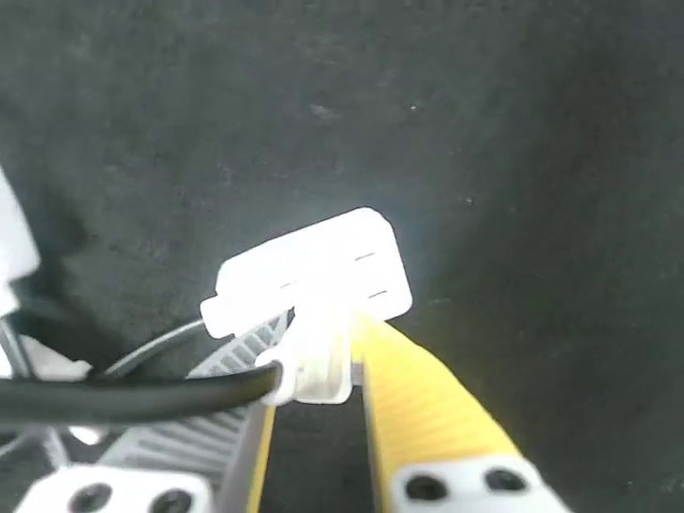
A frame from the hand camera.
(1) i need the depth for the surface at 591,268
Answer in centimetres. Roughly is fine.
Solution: 16 centimetres
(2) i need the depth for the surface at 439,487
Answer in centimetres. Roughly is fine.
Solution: 8 centimetres
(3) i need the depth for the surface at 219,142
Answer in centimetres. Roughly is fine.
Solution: 13 centimetres
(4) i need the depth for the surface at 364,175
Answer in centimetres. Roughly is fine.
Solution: 14 centimetres
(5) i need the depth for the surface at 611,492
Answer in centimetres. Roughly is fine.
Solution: 19 centimetres
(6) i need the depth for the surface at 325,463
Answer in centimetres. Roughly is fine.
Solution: 16 centimetres
